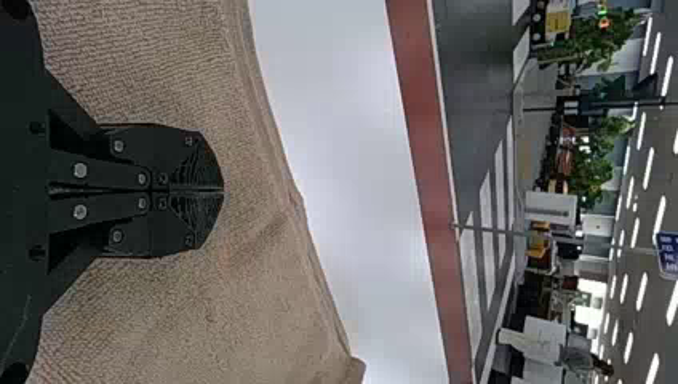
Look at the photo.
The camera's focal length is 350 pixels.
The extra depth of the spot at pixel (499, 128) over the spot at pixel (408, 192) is 4.69 m.
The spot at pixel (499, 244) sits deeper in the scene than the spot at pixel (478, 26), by 1.89 m.
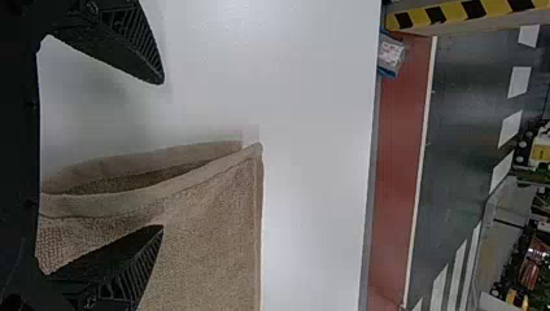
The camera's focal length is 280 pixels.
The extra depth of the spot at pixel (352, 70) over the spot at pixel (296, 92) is 0.05 m.
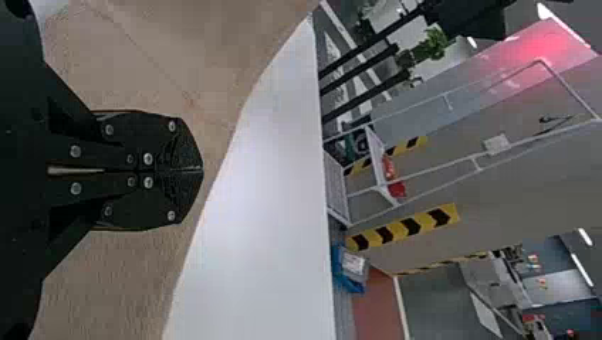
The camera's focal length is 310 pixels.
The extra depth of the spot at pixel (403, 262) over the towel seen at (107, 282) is 2.28 m.
